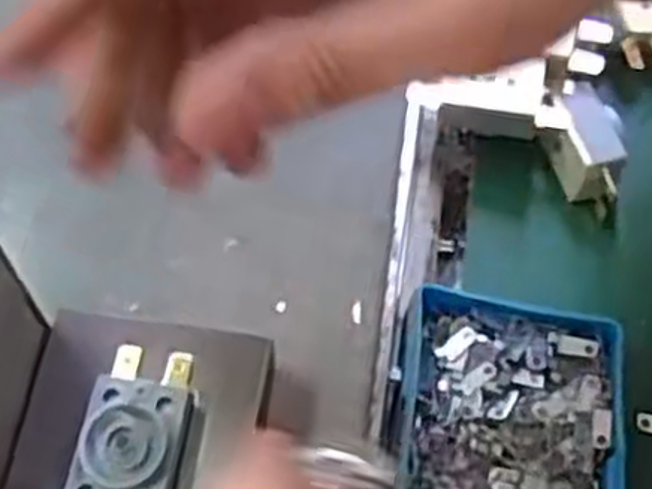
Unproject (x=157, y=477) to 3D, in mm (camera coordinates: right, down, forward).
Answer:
(-45, 61, 270)

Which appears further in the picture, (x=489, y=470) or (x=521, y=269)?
(x=521, y=269)

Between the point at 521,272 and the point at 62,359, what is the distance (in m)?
0.185

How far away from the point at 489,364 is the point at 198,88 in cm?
17.7

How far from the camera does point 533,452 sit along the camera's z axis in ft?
1.053

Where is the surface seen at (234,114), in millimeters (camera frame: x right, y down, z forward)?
(-18, -25, 190)

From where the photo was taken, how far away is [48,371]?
29.5 cm

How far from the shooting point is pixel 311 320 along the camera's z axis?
0.325 metres

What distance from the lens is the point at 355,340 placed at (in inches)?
12.66

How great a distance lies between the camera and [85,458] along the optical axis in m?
0.270

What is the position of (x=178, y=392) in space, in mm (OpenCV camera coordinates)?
(-41, 41, 281)

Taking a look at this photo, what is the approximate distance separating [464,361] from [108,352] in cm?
11.5

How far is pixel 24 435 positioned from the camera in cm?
28.8

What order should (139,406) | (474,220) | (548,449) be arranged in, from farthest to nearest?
(474,220)
(548,449)
(139,406)

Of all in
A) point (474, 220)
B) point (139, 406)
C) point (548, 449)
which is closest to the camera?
point (139, 406)

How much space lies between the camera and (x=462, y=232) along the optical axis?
1.284 feet

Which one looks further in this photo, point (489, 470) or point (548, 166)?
point (548, 166)

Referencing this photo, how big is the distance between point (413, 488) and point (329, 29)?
6.94 inches

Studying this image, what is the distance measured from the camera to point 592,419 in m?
0.327

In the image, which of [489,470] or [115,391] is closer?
[115,391]

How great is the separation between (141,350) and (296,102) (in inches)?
5.03

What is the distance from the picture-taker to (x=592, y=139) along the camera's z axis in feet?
1.200

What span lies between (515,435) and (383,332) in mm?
52
